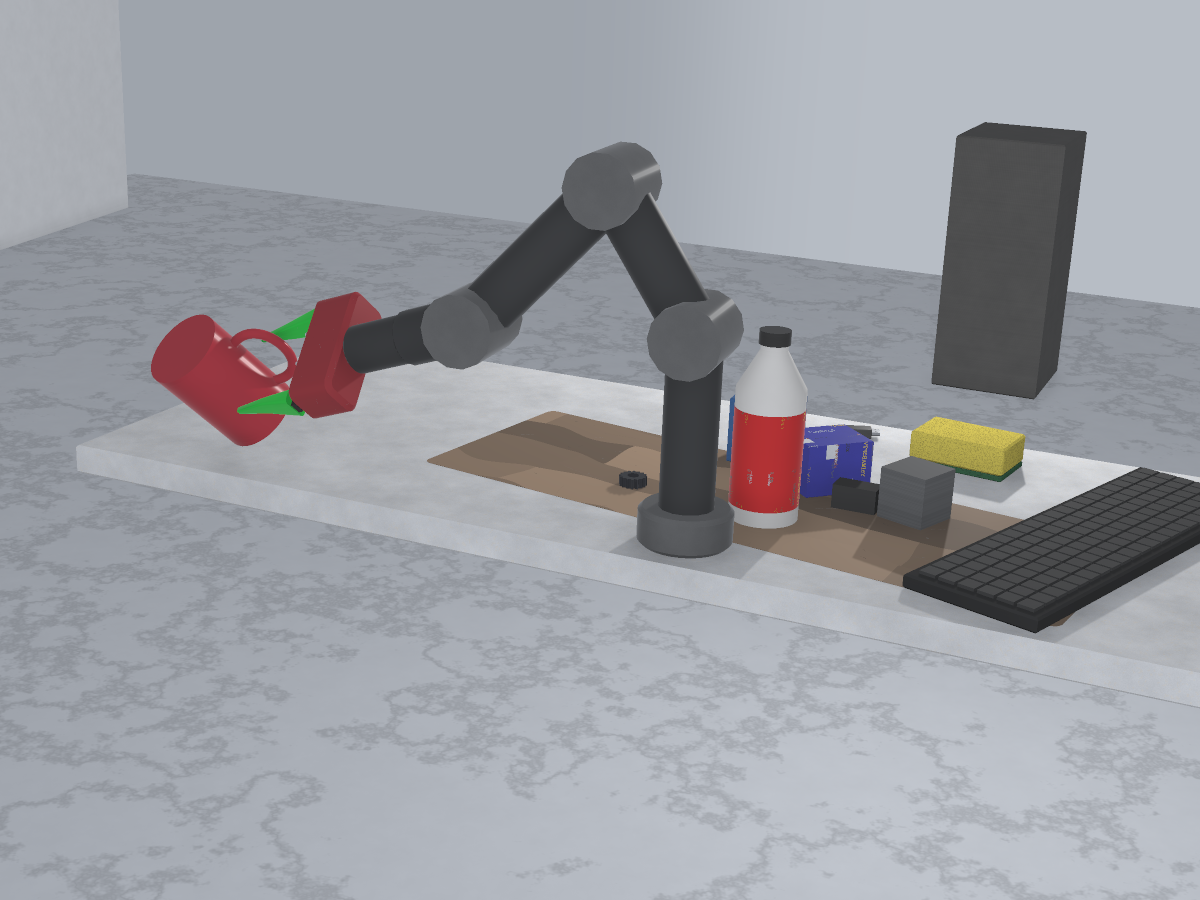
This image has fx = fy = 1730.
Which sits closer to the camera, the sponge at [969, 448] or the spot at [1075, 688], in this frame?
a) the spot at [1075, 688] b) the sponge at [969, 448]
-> b
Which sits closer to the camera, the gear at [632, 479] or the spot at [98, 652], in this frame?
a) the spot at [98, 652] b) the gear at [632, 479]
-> b
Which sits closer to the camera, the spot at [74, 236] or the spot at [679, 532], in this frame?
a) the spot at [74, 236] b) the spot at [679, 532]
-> b
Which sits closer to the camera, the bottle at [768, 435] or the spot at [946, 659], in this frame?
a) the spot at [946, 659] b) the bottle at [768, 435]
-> b
